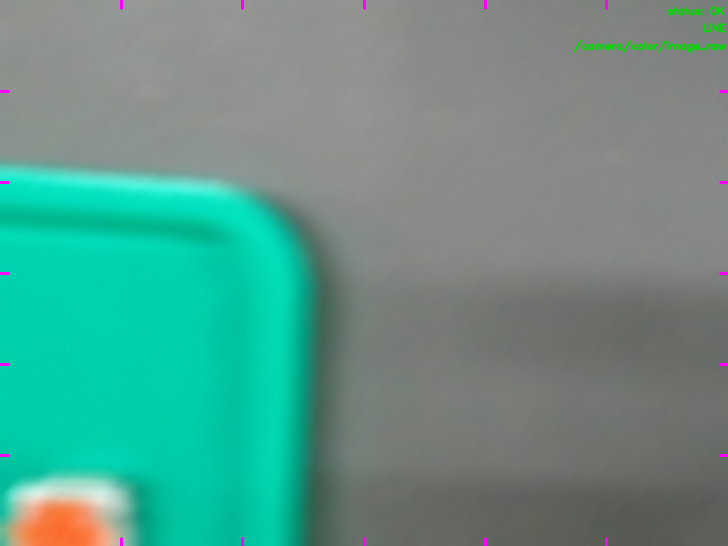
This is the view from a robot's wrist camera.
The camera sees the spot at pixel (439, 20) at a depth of 326 millimetres.
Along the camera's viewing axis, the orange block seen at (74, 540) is 332 millimetres out.
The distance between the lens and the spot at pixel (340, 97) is 332 millimetres.
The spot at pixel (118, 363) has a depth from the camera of 352 millimetres.
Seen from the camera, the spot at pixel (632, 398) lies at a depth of 341 millimetres.
